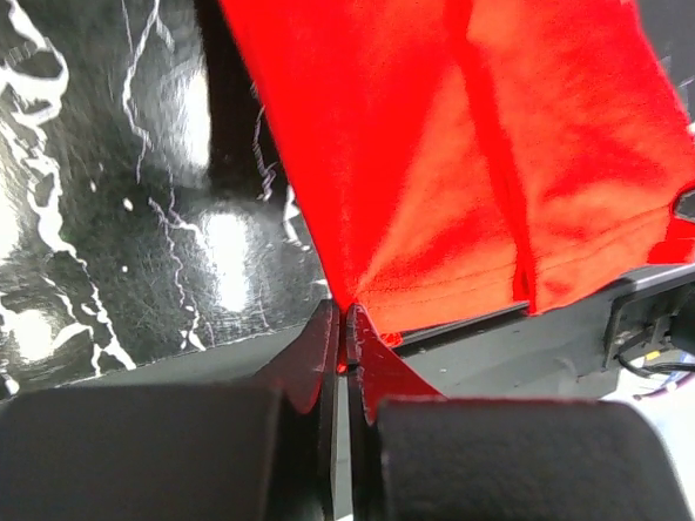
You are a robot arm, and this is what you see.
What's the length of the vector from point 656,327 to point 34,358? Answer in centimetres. approx. 47.7 centimetres
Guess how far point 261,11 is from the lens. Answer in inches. approx. 6.9 inches
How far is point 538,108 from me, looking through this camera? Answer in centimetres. approx. 23.4 centimetres
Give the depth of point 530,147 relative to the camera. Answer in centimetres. approx. 22.9 centimetres
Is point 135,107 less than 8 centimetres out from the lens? no
